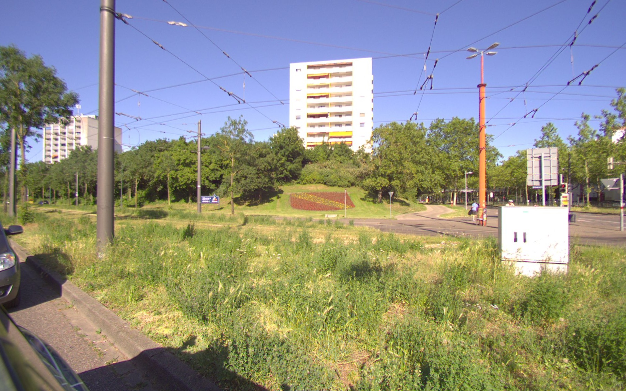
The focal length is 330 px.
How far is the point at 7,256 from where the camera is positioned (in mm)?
4452

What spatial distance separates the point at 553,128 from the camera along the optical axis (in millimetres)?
53136

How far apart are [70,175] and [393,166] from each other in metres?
51.0

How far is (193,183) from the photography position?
5230 cm

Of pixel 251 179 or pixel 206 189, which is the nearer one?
pixel 251 179

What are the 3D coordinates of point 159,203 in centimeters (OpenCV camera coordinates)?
(-2893, 180, 6316)

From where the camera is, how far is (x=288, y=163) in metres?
52.7

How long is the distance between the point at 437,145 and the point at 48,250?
73009mm

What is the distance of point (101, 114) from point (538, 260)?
374 inches

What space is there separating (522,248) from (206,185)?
169 feet

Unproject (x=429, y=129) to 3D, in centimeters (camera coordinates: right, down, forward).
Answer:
(2740, -1424, 7314)

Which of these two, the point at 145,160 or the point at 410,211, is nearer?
the point at 145,160

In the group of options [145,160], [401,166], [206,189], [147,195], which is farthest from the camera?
[147,195]

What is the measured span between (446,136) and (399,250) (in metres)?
72.8

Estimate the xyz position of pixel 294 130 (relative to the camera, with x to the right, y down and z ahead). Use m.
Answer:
(-2.31, -10.25, 53.74)

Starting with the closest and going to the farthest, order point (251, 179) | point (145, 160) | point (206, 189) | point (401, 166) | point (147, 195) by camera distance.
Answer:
point (145, 160), point (251, 179), point (401, 166), point (206, 189), point (147, 195)

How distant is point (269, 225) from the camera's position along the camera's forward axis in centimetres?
1902

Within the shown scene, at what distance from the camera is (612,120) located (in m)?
35.9

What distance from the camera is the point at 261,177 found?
144ft

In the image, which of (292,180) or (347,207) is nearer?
(347,207)

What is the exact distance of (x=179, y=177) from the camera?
170 feet

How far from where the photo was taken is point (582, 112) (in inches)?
1769

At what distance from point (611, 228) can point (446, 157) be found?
171ft
